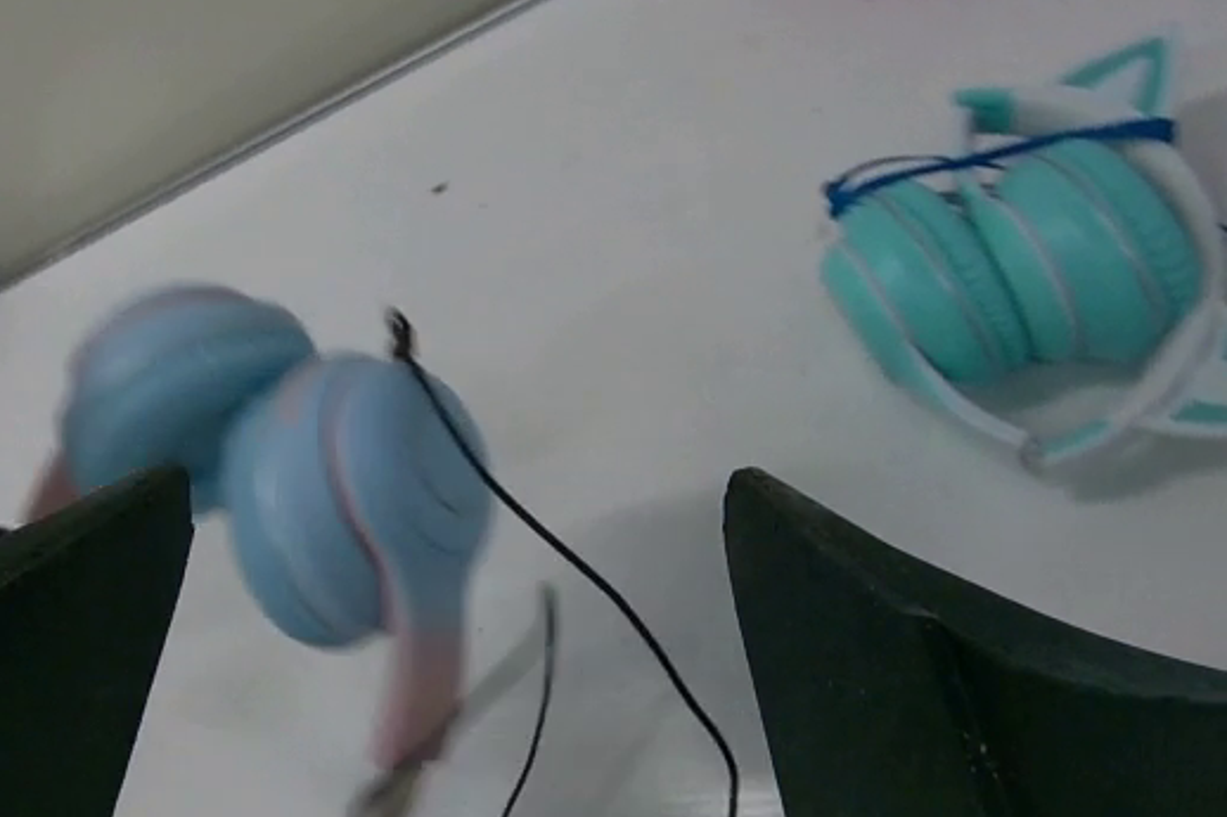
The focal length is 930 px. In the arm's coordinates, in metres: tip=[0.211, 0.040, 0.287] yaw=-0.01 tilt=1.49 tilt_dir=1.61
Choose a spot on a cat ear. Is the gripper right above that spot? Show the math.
Cat ear: at (1135, 74)
Going straight down, the gripper lands at: (877, 779)
Error right in the picture: about 0.164 m
Error up in the picture: about 0.231 m
Picture right, in the arm's axes = (cos(yaw), sin(yaw)) = (cos(-0.01), sin(-0.01)) = (1.000, -0.010)
Picture up, in the arm's axes = (-sin(yaw), cos(yaw)) = (0.010, 1.000)
Move = error right * picture right + error up * picture up = 0.164 * (1.000, -0.010) + 0.231 * (0.010, 1.000) = (0.166, 0.229) m
Goal = tip + move = (0.211, 0.040) + (0.166, 0.229) = (0.377, 0.269) m
Length of the move = sqrt(0.166^2 + 0.229^2) = 0.283 m
Lined up (within 0.02 m)? 0.283 >= 0.02, so no
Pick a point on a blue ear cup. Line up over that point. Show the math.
Blue ear cup: at (166, 377)
Going straight down, the gripper lands at: (877, 779)
Error right in the picture: about -0.125 m
Error up in the picture: about 0.083 m
Picture right, in the arm's axes = (cos(yaw), sin(yaw)) = (cos(-0.01), sin(-0.01)) = (1.000, -0.010)
Picture up, in the arm's axes = (-sin(yaw), cos(yaw)) = (0.010, 1.000)
Move = error right * picture right + error up * picture up = -0.125 * (1.000, -0.010) + 0.083 * (0.010, 1.000) = (-0.124, 0.084) m
Goal = tip + move = (0.211, 0.040) + (-0.124, 0.084) = (0.087, 0.124) m
Length of the move = sqrt((-0.124)^2 + 0.084^2) = 0.150 m
Lined up already (within 0.02 m)? 0.150 >= 0.02, so no
